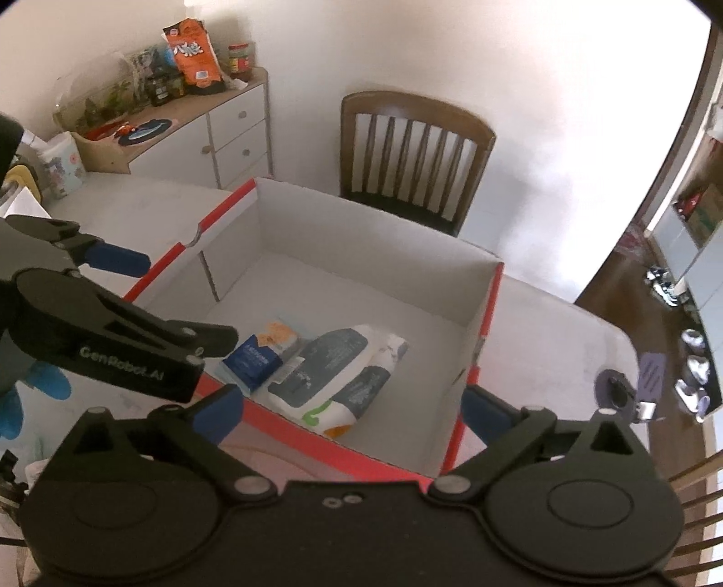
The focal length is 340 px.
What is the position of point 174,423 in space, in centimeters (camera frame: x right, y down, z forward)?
(-5.2, 3.5, 7.7)

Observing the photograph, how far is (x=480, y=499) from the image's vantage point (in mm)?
52

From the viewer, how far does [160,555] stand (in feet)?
0.102

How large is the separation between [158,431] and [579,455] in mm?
107

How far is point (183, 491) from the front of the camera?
48 mm

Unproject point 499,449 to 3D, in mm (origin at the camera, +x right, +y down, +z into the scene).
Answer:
(33, 36, 68)

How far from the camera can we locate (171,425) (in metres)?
0.076

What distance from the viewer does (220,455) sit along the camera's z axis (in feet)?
0.212

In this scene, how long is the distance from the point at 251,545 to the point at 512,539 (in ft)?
0.133

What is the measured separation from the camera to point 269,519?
45 mm

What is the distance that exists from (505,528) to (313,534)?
0.102ft

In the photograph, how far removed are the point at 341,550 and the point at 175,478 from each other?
0.036 metres

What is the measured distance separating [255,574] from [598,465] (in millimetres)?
70

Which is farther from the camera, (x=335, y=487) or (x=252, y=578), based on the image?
(x=335, y=487)

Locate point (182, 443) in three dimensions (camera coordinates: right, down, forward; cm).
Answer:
(-4.3, 3.6, 6.7)

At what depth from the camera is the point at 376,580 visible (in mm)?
33

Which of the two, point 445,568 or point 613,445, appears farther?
point 613,445

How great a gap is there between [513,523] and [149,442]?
3.57 inches

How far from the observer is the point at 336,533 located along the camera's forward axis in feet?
0.140

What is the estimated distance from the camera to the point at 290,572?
1.33 inches

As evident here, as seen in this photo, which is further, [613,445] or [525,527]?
[613,445]
